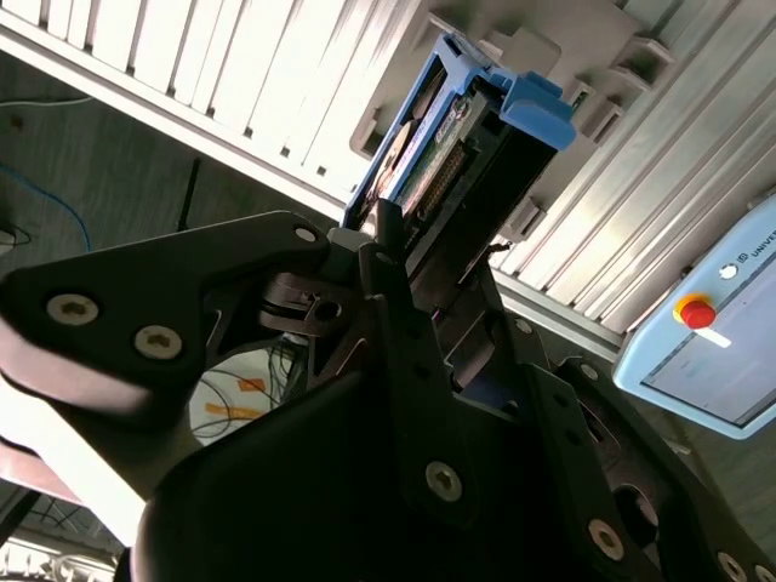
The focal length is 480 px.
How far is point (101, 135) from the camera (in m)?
1.320
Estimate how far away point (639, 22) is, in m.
0.396
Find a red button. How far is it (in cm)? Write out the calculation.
Position in the image: (696, 314)
Edges: (688, 304), (709, 325)
Apparent size = √((709 − 688)² + (325 − 304)²) = 30 px
Real size ≈ 3.0 cm
Depth = focal length × real size / apparent size = 480 × 3.0 / 30 = 48.0 cm
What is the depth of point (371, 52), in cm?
42.5
